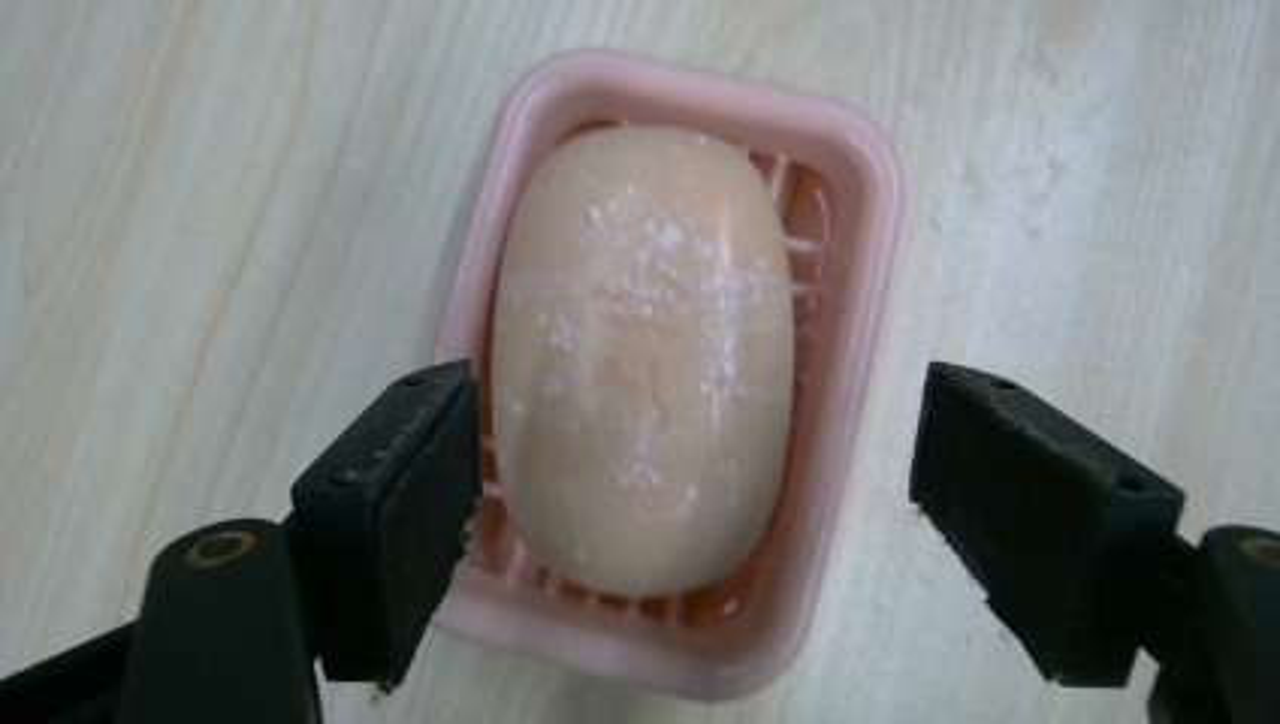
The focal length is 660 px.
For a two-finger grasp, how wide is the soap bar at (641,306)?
56 mm
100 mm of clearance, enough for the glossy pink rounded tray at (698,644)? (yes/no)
yes
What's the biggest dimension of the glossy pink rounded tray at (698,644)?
123 mm
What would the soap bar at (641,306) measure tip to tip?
89 mm
